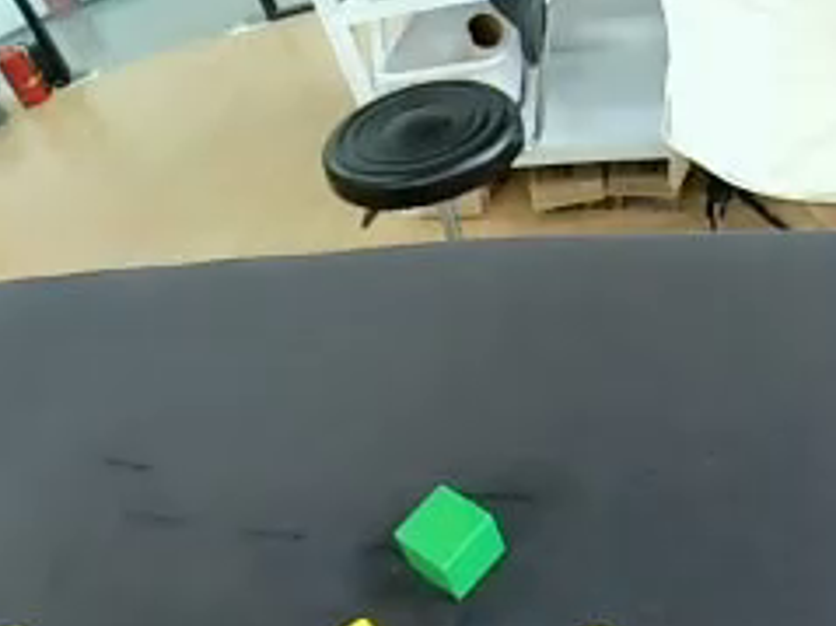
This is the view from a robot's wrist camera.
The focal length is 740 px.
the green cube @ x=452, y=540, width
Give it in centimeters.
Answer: approx. 3.9 cm
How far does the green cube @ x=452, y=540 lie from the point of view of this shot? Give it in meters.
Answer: approx. 0.283 m
